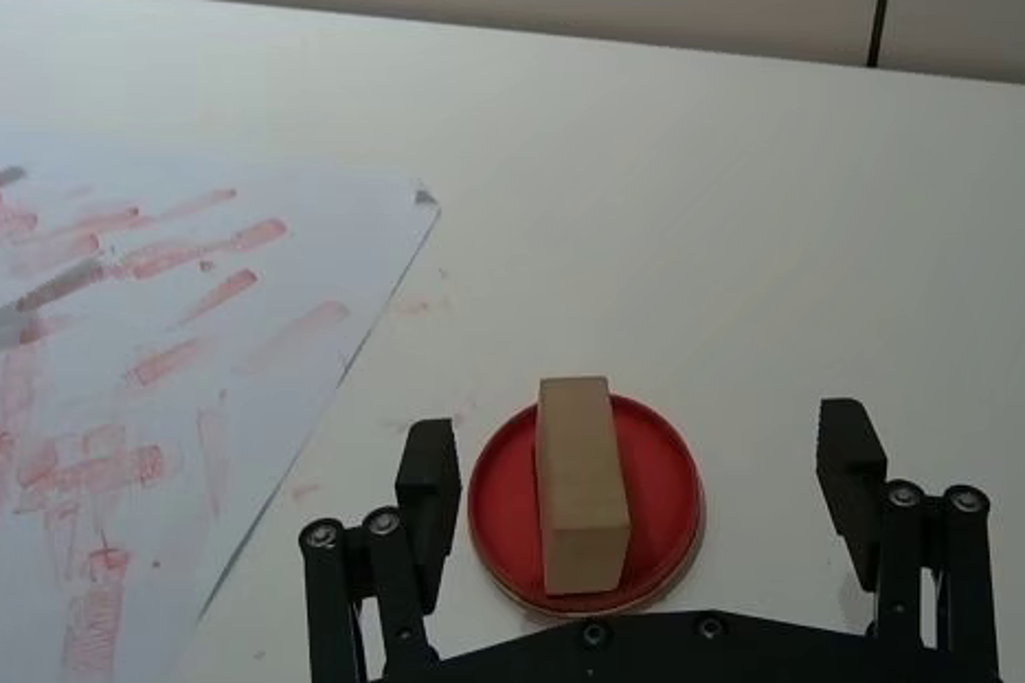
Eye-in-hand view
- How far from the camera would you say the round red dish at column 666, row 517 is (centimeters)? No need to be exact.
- Somewhere near 24cm.
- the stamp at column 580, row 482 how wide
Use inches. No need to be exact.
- 1in wide.
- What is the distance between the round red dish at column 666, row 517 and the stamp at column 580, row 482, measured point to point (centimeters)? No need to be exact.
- The distance is about 4cm.
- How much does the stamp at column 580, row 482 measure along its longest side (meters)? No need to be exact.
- Maybe 0.05m.
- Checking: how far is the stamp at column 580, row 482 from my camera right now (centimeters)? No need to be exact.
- About 21cm.
